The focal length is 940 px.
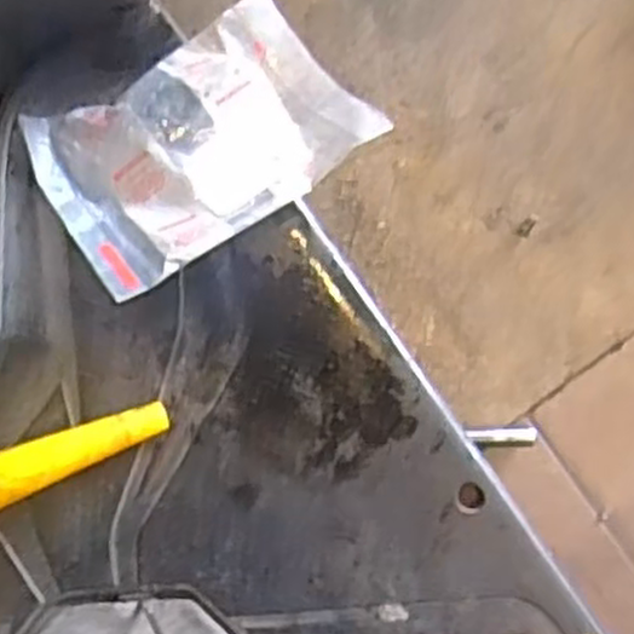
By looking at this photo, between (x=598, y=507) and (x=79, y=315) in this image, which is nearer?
(x=79, y=315)

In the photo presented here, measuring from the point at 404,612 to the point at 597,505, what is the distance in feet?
1.229

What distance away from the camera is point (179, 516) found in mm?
429

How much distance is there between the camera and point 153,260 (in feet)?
1.268

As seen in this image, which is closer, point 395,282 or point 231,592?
point 231,592

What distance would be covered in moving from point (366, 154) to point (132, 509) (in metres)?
0.374

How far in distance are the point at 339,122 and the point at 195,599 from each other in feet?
0.741

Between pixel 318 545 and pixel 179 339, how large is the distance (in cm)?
11.3

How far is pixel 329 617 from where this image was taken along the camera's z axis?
424 millimetres

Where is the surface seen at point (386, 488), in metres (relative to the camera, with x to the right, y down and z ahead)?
(0.031, 0.077, 0.427)

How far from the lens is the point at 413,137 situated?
2.355 feet

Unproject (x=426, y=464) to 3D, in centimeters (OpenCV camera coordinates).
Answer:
(4.9, 6.6, 42.7)

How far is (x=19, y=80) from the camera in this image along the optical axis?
1.296ft

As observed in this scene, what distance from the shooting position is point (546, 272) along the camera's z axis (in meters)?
0.728

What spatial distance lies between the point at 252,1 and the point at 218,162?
3.06 inches

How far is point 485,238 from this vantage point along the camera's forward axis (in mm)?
724

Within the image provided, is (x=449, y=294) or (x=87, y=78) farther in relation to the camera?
(x=449, y=294)

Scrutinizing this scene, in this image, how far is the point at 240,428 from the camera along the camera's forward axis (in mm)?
430

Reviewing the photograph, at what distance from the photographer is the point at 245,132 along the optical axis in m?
0.420

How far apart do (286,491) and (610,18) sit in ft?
1.605

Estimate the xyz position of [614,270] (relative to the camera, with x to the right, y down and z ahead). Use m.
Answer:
(0.227, -0.036, 0.730)
